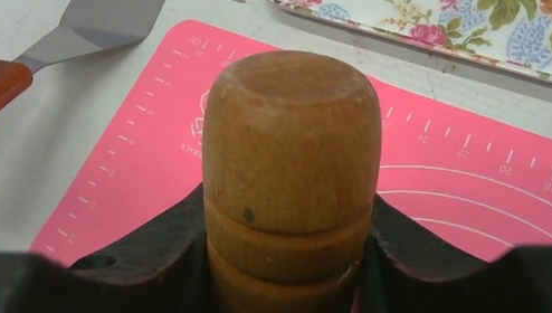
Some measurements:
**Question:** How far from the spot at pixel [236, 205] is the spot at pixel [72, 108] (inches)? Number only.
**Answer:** 9.8

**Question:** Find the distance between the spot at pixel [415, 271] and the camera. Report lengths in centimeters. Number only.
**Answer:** 6.8

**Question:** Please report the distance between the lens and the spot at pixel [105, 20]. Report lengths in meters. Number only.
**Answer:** 0.306

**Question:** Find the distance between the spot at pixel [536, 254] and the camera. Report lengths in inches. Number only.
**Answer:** 1.4

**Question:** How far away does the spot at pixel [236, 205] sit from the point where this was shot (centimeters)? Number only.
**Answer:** 7.2

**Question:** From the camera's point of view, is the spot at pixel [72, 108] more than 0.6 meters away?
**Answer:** no

